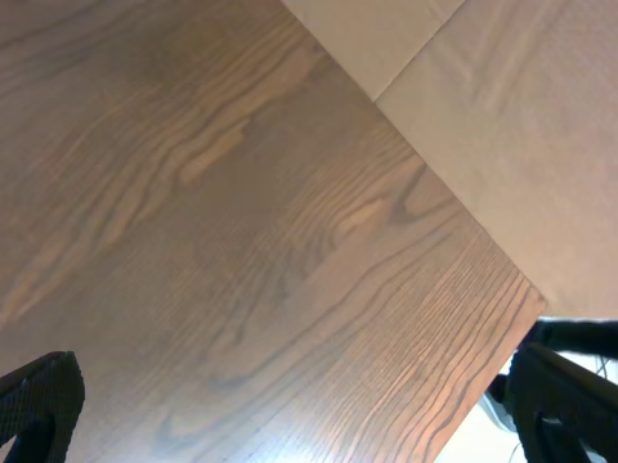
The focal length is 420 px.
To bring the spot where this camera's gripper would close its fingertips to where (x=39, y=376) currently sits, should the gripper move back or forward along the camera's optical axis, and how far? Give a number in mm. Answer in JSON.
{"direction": "back", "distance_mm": 18}

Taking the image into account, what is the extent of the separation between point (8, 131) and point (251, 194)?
0.28 metres

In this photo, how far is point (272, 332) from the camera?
1.592 feet

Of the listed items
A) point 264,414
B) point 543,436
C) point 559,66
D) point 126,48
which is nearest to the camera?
point 543,436

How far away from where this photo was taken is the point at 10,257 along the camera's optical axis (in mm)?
419

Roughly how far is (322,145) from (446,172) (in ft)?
0.57

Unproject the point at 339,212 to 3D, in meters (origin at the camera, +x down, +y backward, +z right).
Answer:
(-0.024, -0.539, 0.038)

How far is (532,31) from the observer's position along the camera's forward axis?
371mm

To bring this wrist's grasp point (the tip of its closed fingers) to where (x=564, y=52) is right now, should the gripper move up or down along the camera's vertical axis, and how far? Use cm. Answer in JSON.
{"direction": "up", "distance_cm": 18.7}

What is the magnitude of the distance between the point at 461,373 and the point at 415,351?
7.1cm

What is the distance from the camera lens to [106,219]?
0.45m

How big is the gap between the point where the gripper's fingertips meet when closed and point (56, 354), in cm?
5.0

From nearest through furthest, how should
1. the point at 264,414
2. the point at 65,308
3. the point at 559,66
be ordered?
1. the point at 559,66
2. the point at 65,308
3. the point at 264,414

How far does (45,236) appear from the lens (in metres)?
0.43

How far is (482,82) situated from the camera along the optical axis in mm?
442

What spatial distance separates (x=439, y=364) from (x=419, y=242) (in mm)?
158

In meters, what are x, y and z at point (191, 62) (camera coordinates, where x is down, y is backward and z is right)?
(-0.214, -0.518, -0.149)

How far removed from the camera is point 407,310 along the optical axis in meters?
0.54

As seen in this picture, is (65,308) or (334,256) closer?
(65,308)

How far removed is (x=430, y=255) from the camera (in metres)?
0.57

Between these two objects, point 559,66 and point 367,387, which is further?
point 367,387

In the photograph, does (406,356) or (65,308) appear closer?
(65,308)

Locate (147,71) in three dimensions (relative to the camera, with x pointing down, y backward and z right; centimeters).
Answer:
(-19.7, -49.9, -19.8)

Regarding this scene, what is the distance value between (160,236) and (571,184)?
1.462ft

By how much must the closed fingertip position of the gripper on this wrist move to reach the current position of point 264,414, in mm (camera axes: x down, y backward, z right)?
(171, -371, -45)

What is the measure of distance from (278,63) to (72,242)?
1.116ft

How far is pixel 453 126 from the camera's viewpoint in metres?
0.51
